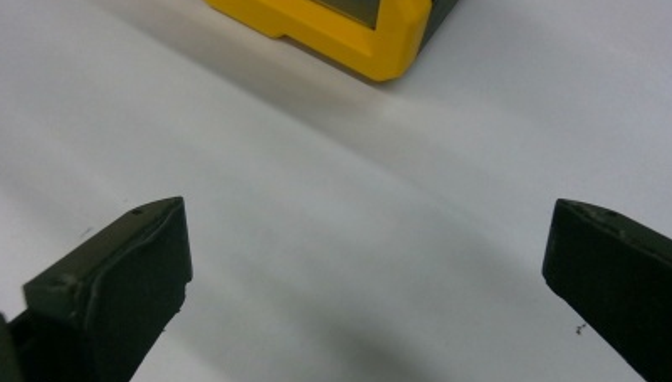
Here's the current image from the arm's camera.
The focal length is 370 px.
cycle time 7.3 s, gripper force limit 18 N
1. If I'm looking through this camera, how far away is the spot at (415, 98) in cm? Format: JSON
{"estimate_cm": 19.5}
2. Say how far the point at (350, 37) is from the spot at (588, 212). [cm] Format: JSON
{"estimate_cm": 13.4}
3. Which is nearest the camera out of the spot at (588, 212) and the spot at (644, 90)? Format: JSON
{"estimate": "spot at (588, 212)"}
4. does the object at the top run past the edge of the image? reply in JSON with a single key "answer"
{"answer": "yes"}
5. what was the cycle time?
7.3 s
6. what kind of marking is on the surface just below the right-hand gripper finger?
small dark specks
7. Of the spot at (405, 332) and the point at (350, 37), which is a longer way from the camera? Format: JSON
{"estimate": "point at (350, 37)"}
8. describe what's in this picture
Two dark gripper fingers over a whitish surface, with the corner of a yellow-framed object with a dark panel at the top.
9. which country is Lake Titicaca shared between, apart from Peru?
Lake Titicaca is shared with Bolivia.
